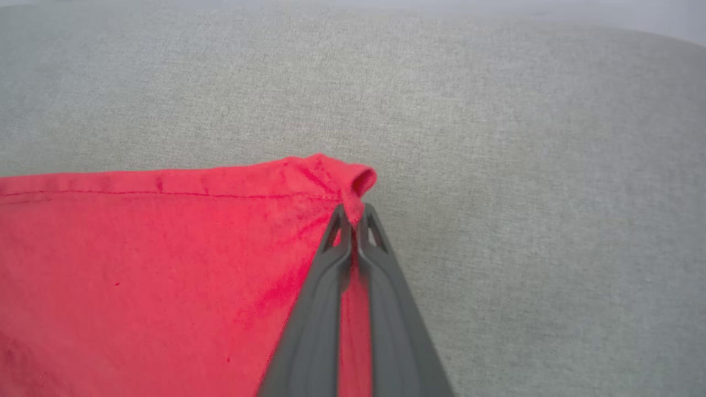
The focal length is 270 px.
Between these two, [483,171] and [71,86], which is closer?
[483,171]

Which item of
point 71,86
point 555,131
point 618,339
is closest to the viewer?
point 618,339

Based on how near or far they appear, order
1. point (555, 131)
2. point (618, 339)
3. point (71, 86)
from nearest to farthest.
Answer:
point (618, 339) < point (555, 131) < point (71, 86)

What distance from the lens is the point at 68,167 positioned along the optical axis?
0.225 metres

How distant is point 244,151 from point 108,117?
0.143m

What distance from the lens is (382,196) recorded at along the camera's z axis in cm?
19.2

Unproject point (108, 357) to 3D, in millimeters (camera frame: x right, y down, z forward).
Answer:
(-164, 111, 172)

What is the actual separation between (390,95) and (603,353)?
0.227 metres

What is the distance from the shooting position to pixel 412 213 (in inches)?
7.36

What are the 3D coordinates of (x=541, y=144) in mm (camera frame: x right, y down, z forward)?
(140, -36, 195)

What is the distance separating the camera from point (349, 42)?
239mm

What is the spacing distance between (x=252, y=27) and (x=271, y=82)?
7.5 cm

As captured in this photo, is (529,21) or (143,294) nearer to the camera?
(143,294)

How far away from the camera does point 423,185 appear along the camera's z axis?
0.192 m

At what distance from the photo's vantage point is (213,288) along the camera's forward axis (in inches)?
6.99

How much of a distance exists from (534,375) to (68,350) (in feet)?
1.019

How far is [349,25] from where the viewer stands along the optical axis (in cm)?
24.6

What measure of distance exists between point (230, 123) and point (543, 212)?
24.4 cm

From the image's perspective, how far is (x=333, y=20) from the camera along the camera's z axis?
0.823 feet

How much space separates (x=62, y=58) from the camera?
272mm

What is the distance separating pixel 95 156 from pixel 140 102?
6.1 centimetres

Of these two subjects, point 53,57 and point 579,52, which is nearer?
point 579,52

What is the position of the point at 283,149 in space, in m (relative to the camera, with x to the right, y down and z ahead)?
(-0.053, -0.035, 0.209)
